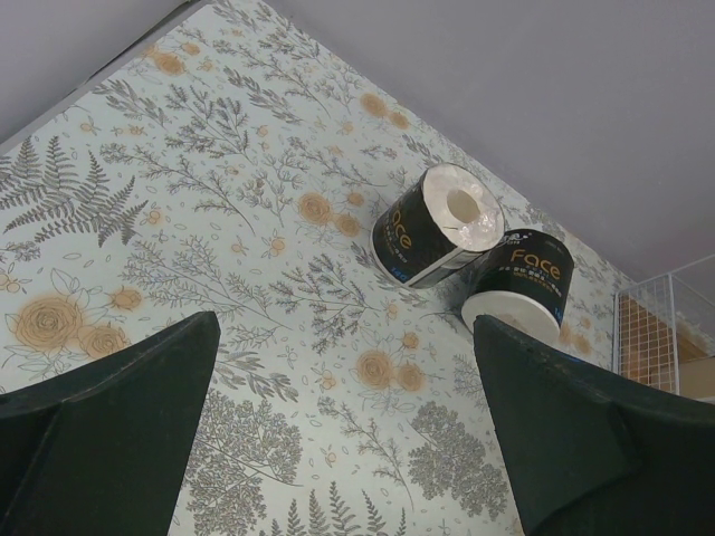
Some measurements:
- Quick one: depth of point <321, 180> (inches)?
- 19.6 in.
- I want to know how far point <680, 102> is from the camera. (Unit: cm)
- 50.2 cm.
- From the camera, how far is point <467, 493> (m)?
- 0.423 m.
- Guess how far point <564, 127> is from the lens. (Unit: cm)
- 57.7 cm.
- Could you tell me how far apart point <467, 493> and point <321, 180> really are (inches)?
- 14.1 in.
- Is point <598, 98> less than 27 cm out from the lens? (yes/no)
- No.
